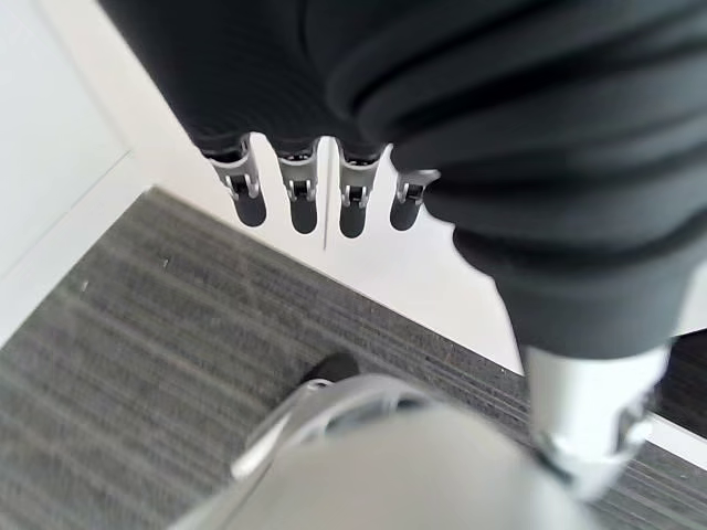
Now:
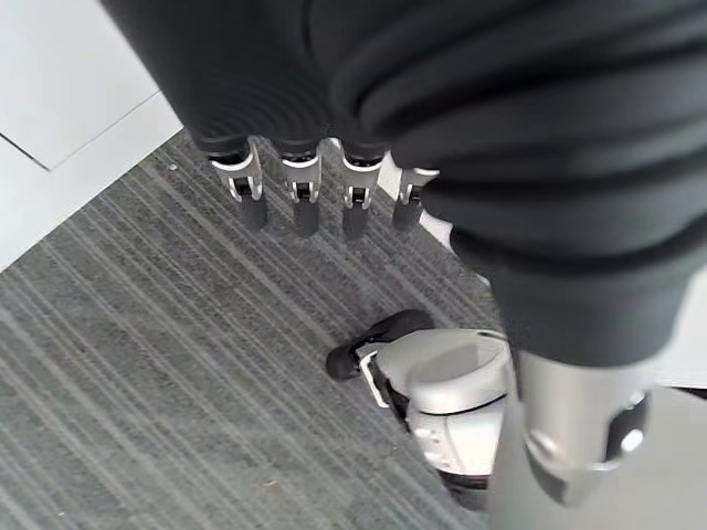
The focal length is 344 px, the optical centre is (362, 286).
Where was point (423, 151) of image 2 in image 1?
on the gripper
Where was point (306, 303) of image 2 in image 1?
[232, 377]
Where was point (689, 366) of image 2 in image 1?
hidden
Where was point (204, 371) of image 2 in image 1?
[142, 475]
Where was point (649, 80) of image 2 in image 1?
on the gripper
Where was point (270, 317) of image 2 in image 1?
[199, 401]
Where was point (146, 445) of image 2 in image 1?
out of view
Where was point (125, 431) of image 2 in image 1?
out of view
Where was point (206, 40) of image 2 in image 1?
on the gripper
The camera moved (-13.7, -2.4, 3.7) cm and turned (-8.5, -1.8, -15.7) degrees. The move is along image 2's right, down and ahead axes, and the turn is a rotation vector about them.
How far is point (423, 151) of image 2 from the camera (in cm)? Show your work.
In image 1: it moves with the camera, so can't triangulate
Depth by eye ≈ 5.8 cm
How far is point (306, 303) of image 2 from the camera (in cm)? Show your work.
In image 1: (232, 377)
Lens distortion: small
Corrected for the turn = (232, 377) rotated by (8.5, 1.8, 15.7) degrees = (234, 288)
Disparity in x = 234 − 306 = -72 px
Pixels from centre = 234 − 362 = -128 px
Depth = (focal length × move right − pixels from centre × move ahead) ÷ disparity = (344 × (-13.7) − (-128) × 3.7) ÷ (-72) = (-4712.8 − (-473.6)) ÷ (-72) = -4239.2 ÷ (-72) = 58.9 cm
